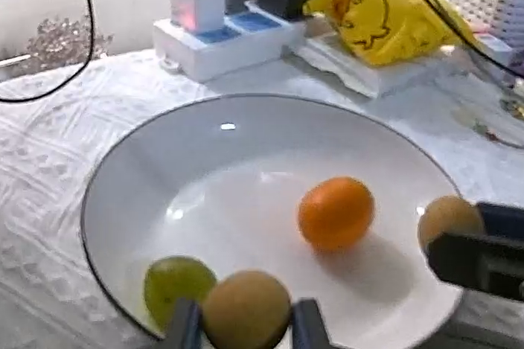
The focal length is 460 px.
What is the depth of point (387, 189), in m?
0.24
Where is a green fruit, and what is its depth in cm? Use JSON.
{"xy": [173, 278], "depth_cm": 16.1}
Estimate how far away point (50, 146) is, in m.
0.27
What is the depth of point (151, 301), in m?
0.16
